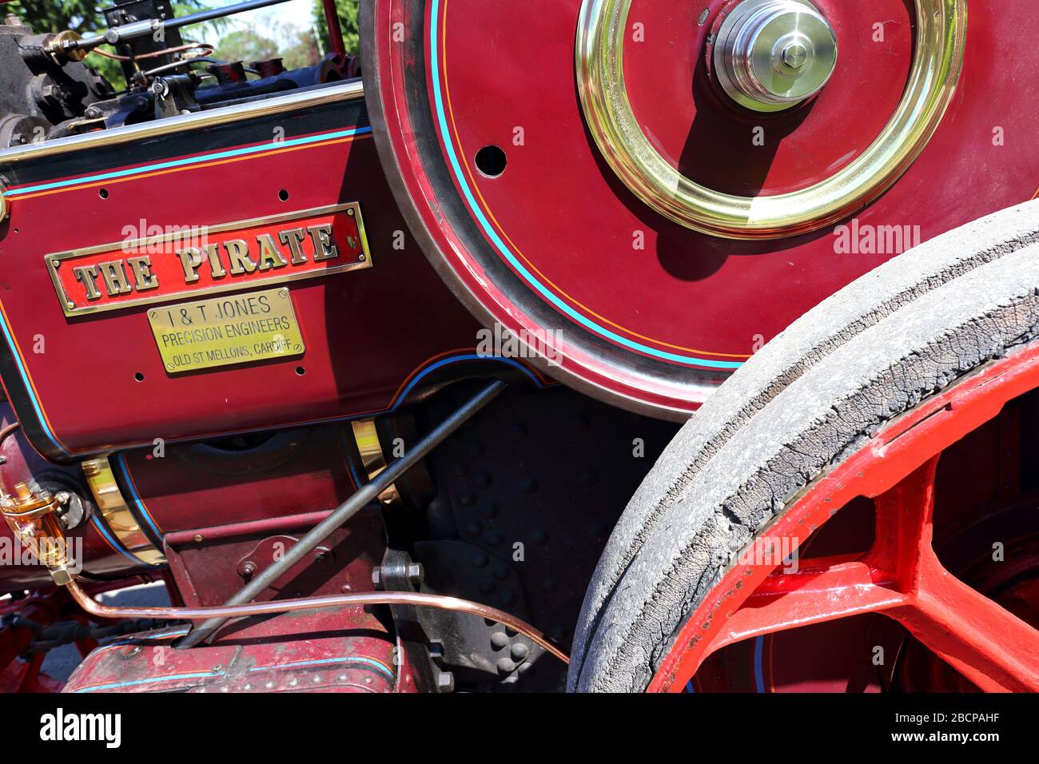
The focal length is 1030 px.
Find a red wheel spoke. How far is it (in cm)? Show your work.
Position in the image: (810, 598)
Opposite edges: (710, 646), (885, 581)
Span in the image = sqrt((885 - 710)^2 + (646 - 581)^2) = 187 px
True span: about 11.3 cm
Depth = focal length * true span / span in the image = 1030 * 11.3 / 187 = 62.2 cm
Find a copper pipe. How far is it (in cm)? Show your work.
Position in the image: (319, 602)
Opposite edges: (73, 598), (568, 660)
Span in the image = sqrt((568 - 73)^2 + (660 - 598)^2) = 499 px
True span: about 38.9 cm
Depth = focal length * true span / span in the image = 1030 * 38.9 / 499 = 80.3 cm
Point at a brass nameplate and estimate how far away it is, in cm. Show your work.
Position in the image: (210, 258)
Opposite edges: (51, 280), (363, 236)
Span in the image = sqrt((363 - 51)^2 + (280 - 236)^2) = 315 px
True span: about 23.4 cm
Depth = focal length * true span / span in the image = 1030 * 23.4 / 315 = 76.5 cm
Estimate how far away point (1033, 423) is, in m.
0.729
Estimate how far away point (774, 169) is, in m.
0.684
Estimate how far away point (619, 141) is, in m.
0.667
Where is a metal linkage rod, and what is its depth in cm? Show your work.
Position in the image: (348, 511)
Opposite edges: (173, 646), (504, 383)
Span in the image = sqrt((504 - 173)^2 + (646 - 383)^2) = 423 px
True span: about 33.1 cm
Depth = focal length * true span / span in the image = 1030 * 33.1 / 423 = 80.6 cm
